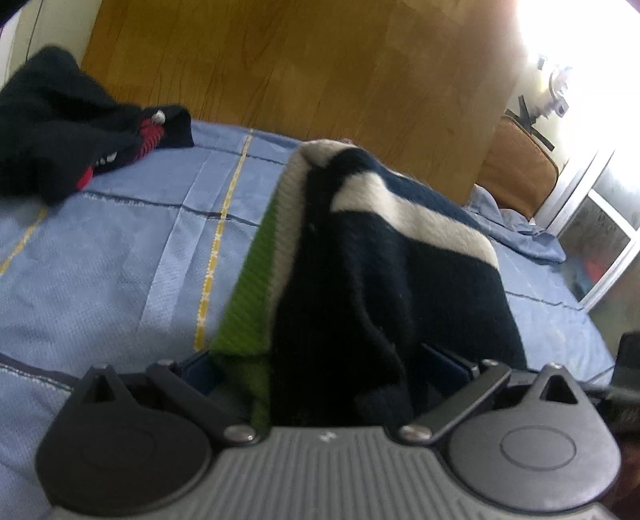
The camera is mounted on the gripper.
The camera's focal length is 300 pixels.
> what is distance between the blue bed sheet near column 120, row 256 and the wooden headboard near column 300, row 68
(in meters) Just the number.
0.376
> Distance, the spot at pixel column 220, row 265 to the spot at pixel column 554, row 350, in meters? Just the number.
0.398
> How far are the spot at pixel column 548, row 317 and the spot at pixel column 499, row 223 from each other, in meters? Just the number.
0.272
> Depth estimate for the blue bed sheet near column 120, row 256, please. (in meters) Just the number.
0.159
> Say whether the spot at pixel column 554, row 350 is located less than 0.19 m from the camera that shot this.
no
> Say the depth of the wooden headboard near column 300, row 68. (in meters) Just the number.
0.371
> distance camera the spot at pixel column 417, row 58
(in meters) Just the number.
0.385
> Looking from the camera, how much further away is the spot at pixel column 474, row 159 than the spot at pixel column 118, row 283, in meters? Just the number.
0.388
